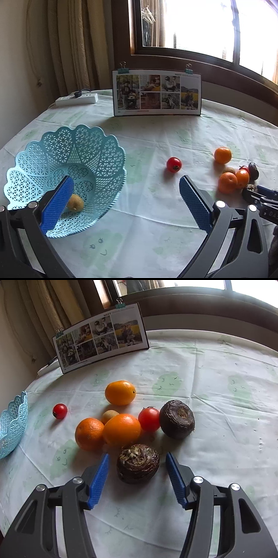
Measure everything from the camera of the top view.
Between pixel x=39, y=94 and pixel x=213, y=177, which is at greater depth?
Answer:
Pixel x=39, y=94 is the farther one.
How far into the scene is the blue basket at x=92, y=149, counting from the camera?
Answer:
That's 9.5 inches.
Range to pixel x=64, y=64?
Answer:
24.9 inches, roughly.
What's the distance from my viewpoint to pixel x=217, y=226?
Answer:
I'd estimate 1.9 inches.
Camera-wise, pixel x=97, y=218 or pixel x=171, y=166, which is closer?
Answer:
I'd say pixel x=97, y=218.
